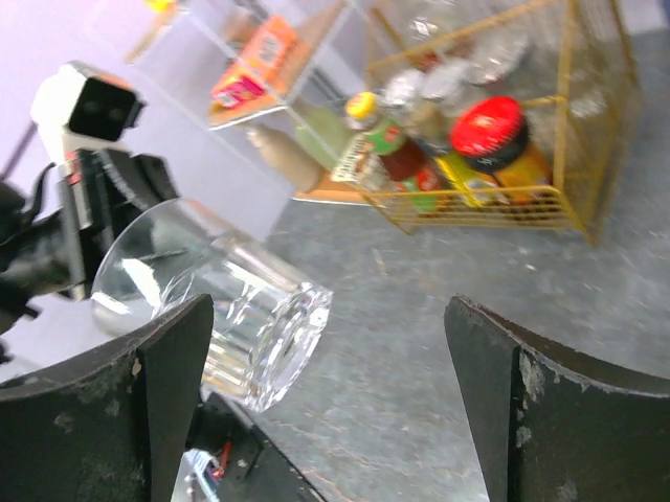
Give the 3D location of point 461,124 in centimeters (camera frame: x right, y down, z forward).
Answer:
(12.3, -12.2, 39.2)

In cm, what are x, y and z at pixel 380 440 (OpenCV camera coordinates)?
(5.6, 22.6, 48.6)

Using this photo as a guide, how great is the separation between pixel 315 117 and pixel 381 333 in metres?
0.403

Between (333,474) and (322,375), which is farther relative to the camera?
(322,375)

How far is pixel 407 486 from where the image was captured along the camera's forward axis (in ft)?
1.434

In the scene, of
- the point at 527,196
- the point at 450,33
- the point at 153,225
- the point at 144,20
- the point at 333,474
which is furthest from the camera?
the point at 144,20

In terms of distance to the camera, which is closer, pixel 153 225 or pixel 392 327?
pixel 153 225

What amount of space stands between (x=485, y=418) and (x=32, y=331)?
2.872ft

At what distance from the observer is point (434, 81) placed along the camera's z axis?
1.453 feet

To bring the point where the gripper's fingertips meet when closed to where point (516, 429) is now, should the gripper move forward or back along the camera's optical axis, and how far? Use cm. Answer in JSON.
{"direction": "back", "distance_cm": 5.7}

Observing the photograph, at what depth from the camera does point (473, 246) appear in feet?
1.750

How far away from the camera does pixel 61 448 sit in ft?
0.214

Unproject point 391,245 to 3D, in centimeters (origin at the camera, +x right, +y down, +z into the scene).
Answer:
(9.0, -1.0, 64.1)

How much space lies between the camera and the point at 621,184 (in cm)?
44.0

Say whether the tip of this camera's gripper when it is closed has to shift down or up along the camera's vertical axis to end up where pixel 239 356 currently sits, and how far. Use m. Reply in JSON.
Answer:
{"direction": "down", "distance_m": 0.026}

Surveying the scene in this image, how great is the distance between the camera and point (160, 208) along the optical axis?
0.648ft

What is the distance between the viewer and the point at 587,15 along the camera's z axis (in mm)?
376

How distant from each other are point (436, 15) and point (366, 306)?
386 mm

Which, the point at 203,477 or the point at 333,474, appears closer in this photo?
the point at 333,474

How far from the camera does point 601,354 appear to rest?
0.375m

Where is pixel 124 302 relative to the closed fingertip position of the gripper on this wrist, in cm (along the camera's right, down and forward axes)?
(-8.9, 0.4, 2.7)

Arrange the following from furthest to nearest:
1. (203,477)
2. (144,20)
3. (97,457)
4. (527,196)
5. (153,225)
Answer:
(144,20), (203,477), (527,196), (153,225), (97,457)

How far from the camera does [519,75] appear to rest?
37.4cm

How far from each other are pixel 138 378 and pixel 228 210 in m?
0.869

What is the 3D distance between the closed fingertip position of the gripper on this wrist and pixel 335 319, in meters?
0.504

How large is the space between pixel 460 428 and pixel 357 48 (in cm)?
77.1

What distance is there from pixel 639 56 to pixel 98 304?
638 mm
